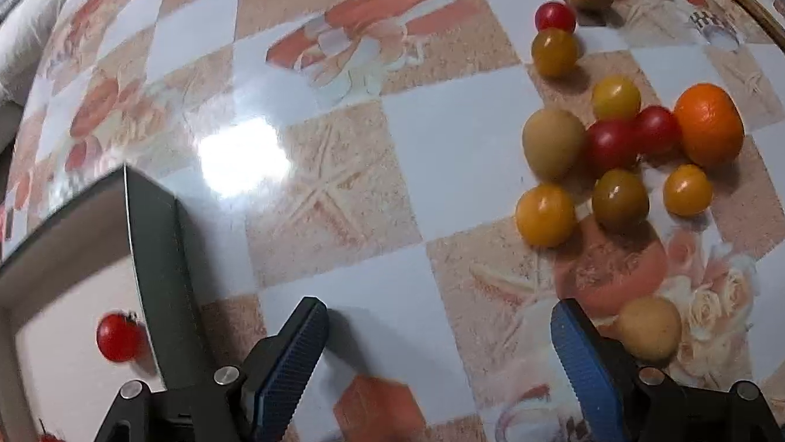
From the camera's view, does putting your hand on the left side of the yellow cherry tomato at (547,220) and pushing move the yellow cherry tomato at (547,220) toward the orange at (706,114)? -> yes
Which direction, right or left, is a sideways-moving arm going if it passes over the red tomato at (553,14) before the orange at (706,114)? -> right
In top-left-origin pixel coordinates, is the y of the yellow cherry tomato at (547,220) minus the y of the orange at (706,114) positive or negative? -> positive
